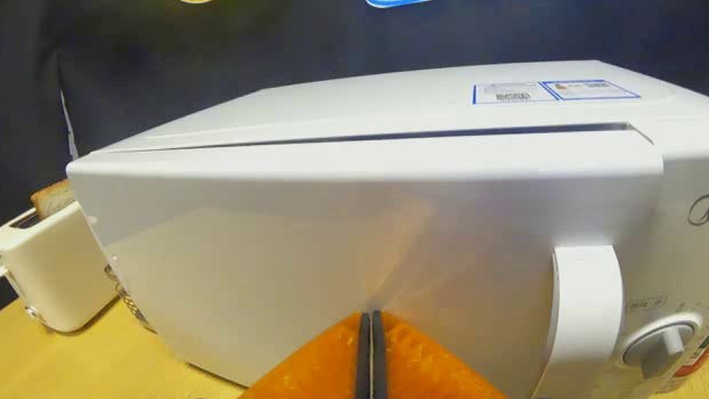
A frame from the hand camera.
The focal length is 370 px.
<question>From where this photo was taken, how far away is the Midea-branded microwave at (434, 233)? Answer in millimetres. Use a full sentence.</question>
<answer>The depth of the Midea-branded microwave at (434, 233) is 115 millimetres.</answer>
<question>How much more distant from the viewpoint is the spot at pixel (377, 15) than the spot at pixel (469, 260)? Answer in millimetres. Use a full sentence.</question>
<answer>The front-to-back separation from the spot at pixel (469, 260) back to the spot at pixel (377, 15) is 327 millimetres.</answer>
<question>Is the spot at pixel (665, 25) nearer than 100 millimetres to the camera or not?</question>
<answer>no</answer>
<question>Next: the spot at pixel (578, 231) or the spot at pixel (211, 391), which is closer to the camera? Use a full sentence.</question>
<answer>Of the spot at pixel (578, 231) and the spot at pixel (211, 391), nearest the camera position is the spot at pixel (578, 231).</answer>
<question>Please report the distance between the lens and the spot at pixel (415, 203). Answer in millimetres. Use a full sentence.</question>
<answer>The range from the camera to the spot at pixel (415, 203) is 111 millimetres.</answer>
